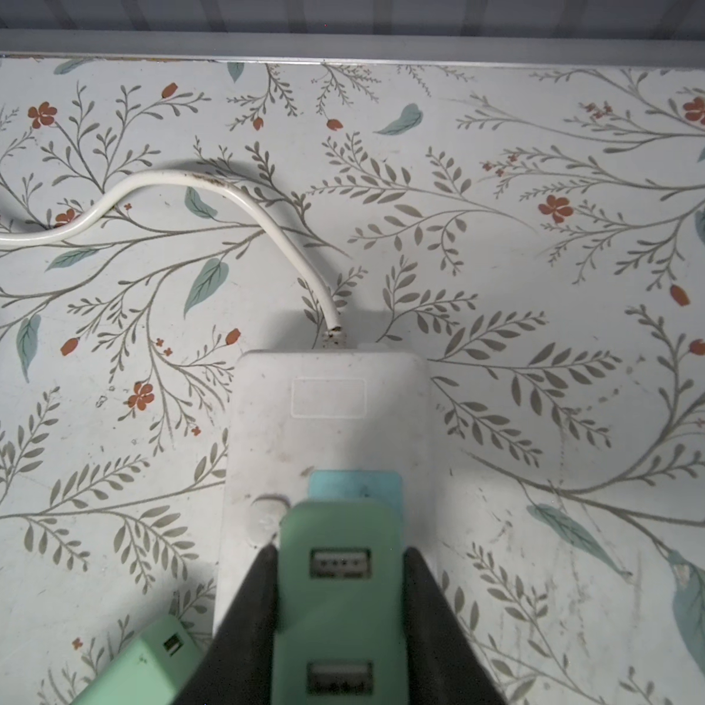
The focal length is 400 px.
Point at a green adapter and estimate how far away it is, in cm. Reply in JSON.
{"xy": [341, 637], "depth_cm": 7.9}
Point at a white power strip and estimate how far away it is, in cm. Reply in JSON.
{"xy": [325, 409], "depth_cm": 15.6}
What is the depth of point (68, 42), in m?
0.272
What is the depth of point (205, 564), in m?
0.170
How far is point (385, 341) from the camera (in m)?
0.188
